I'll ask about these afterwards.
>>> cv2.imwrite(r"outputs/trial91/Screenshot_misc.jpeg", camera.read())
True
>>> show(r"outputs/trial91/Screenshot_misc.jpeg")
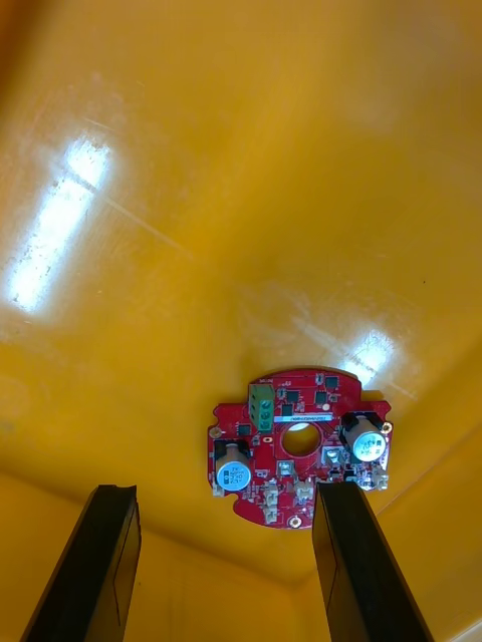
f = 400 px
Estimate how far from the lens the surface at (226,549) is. About 23.5 centimeters
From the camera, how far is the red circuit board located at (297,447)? About 19.5 centimeters
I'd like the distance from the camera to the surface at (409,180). About 15.1 centimeters
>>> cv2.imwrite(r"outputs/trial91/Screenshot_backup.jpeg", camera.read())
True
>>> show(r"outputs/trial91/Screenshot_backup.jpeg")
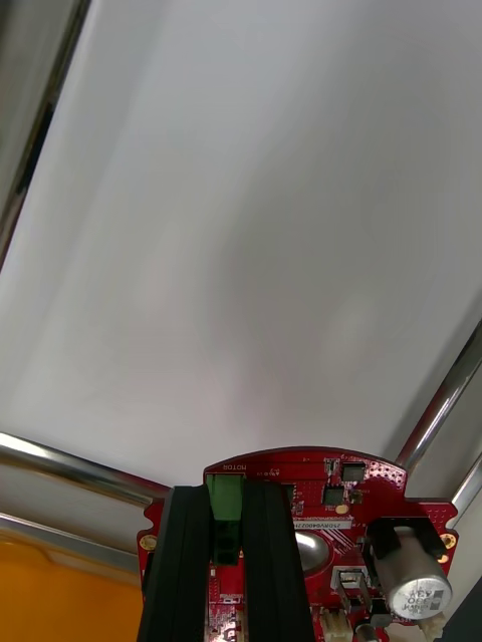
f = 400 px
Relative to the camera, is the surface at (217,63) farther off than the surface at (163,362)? No
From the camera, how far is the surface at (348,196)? About 17.0 centimeters
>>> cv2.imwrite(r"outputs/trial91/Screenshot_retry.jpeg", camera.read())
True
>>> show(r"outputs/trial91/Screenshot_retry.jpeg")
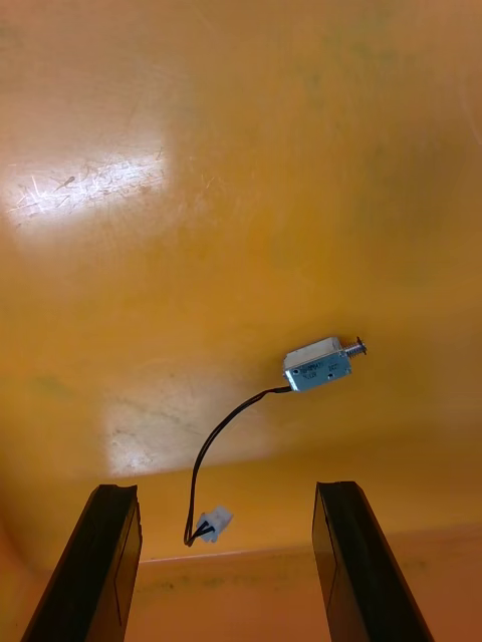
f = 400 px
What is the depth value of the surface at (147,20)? About 10.6 centimeters
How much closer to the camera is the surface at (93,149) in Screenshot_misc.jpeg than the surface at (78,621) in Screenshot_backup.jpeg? 4.6 centimeters
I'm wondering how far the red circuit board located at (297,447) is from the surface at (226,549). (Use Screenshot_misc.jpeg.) About 9.2 centimeters
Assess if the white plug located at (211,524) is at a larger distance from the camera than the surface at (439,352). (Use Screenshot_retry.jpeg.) Yes
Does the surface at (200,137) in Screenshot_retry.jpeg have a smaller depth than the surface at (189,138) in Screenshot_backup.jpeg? Yes
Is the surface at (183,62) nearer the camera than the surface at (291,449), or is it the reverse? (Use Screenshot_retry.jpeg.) The surface at (183,62)
